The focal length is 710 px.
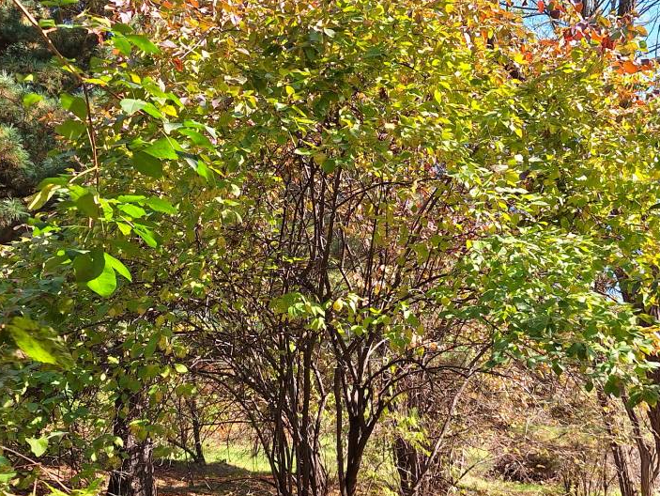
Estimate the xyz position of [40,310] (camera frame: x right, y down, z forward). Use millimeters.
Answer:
(-1140, 251, 2902)

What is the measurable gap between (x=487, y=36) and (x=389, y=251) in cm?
152

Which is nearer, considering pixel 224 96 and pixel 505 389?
pixel 224 96

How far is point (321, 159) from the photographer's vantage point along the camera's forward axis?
337 centimetres

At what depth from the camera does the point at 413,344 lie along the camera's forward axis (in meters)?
4.41

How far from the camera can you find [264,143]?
358 centimetres

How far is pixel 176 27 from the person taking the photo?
4084 mm

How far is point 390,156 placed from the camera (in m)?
3.64

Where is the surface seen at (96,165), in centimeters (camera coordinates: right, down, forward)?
(-46, -16, 145)

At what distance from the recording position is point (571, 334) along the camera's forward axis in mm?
3265

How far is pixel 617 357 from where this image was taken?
3.00 metres

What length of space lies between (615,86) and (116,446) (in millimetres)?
3978

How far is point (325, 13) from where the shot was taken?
12.7 feet

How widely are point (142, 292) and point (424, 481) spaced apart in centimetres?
275

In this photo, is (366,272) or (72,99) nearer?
(72,99)

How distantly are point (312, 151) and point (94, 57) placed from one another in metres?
1.03

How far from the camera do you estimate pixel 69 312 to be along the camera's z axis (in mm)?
3190

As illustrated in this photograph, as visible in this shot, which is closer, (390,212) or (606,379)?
(606,379)

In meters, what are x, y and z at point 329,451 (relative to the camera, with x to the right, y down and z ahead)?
(0.00, 2.11, 7.34)

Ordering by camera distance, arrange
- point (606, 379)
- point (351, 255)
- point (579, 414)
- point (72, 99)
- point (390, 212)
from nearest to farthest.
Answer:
point (72, 99) < point (606, 379) < point (390, 212) < point (351, 255) < point (579, 414)

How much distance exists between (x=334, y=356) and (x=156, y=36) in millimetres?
2154

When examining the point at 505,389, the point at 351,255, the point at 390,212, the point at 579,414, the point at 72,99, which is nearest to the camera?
the point at 72,99

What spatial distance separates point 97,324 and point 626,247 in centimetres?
286
